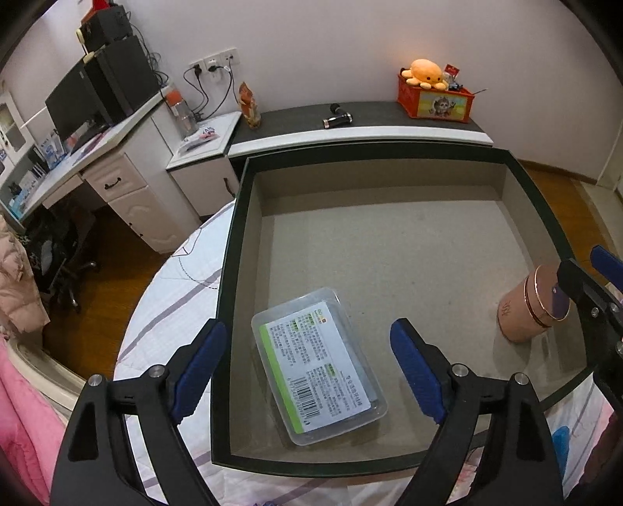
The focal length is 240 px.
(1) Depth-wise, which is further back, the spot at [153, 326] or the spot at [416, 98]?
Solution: The spot at [416, 98]
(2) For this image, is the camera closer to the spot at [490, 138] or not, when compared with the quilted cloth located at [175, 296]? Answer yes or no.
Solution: No
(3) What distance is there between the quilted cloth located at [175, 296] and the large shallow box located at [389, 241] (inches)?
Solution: 7.9 in
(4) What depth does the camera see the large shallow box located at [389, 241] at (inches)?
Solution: 7.7 in
